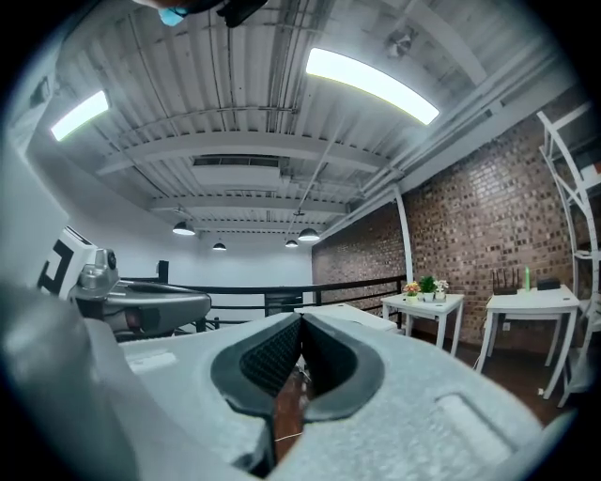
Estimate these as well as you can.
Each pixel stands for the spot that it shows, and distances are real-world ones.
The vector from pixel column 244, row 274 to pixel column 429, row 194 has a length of 579.5 centimeters.
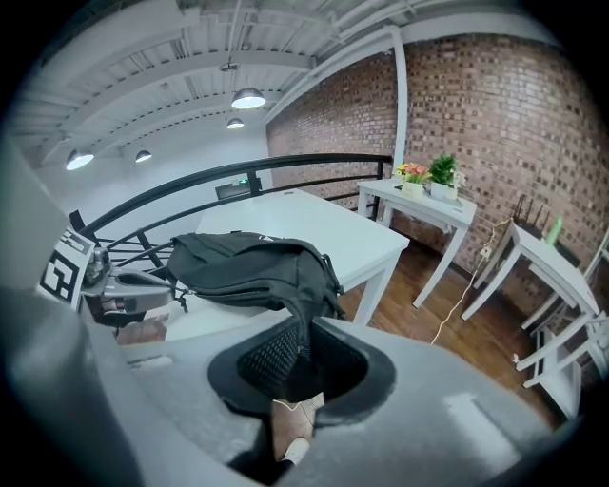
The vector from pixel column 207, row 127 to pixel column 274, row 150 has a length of 251.2 centimeters.
